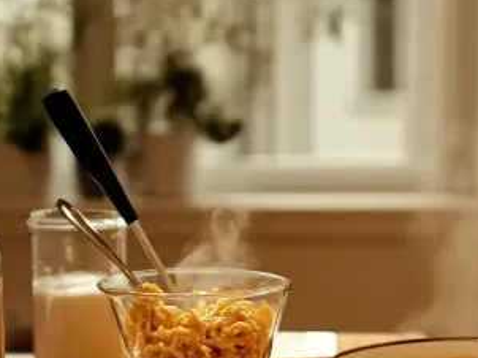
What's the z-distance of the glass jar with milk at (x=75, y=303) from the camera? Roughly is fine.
168 cm
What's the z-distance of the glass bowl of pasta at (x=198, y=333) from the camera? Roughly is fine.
157 cm
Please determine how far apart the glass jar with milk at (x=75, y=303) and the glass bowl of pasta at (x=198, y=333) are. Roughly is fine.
16 cm
